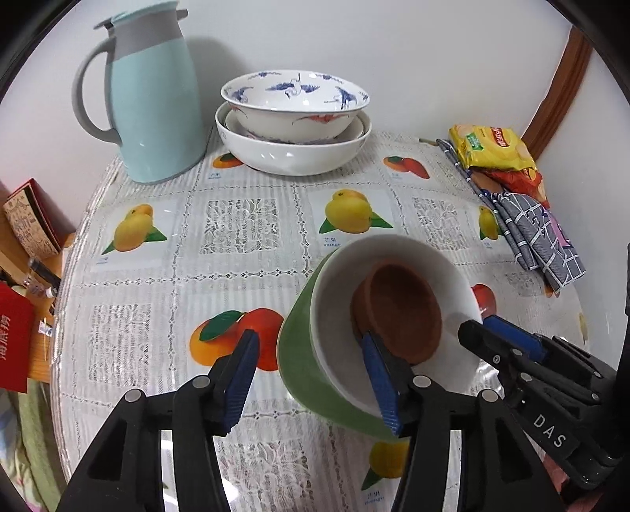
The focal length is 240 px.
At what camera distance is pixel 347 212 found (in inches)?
9.91

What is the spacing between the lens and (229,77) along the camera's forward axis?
264 millimetres

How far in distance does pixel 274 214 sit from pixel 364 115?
0.186m

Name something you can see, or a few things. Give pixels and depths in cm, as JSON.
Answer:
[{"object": "brown bowl", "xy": [401, 311], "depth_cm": 15.6}, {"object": "green plate", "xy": [303, 354], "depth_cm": 14.2}, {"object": "pale blue jug", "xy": [151, 102], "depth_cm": 16.6}, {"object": "blue-patterned bowl", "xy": [293, 102], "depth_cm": 29.6}, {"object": "large white bowl", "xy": [295, 153], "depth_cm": 21.5}]

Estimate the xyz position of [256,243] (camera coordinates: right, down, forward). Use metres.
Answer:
(-0.052, -0.029, 0.226)

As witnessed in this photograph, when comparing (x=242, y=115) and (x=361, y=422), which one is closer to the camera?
(x=361, y=422)

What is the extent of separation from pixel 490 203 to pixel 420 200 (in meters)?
0.165

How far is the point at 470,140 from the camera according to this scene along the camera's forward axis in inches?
12.71

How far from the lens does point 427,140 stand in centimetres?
40.8

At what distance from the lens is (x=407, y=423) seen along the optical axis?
0.204 ft

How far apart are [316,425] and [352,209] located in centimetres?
21.4

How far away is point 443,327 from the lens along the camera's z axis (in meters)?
0.155

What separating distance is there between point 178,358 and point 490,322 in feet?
0.799

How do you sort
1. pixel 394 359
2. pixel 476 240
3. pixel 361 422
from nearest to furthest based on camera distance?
pixel 394 359 → pixel 361 422 → pixel 476 240

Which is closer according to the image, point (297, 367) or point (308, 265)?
point (297, 367)

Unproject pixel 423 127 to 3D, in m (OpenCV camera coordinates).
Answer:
(0.232, -0.305, 0.396)

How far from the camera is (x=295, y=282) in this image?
0.213 m

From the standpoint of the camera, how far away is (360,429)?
0.413 feet
